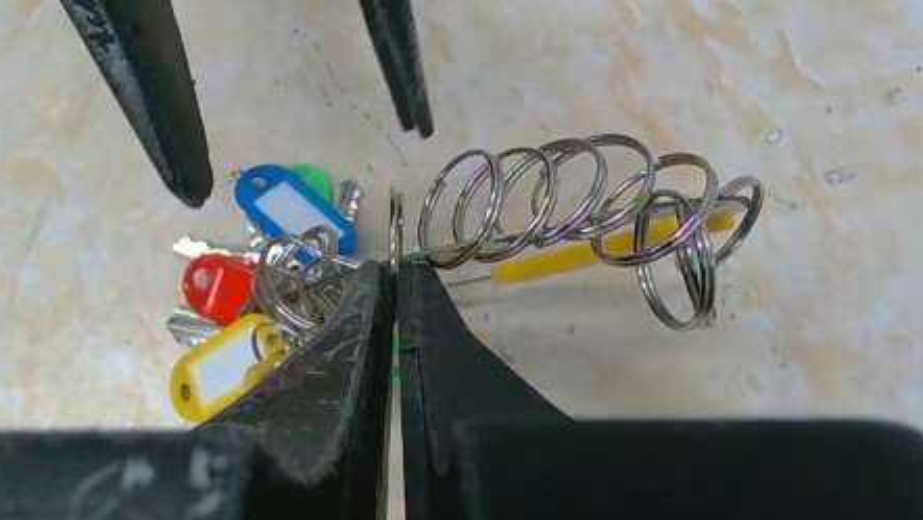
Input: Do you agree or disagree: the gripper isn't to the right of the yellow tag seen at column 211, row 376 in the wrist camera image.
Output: disagree
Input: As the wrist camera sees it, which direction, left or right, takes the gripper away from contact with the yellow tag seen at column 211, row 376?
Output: right
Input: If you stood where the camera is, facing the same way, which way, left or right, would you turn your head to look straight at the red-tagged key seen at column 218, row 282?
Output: left
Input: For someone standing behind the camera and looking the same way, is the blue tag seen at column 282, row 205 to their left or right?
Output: left
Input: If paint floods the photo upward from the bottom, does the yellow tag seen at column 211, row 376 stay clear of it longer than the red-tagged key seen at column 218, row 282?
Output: no
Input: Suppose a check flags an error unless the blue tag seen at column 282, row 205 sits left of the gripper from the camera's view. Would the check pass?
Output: yes
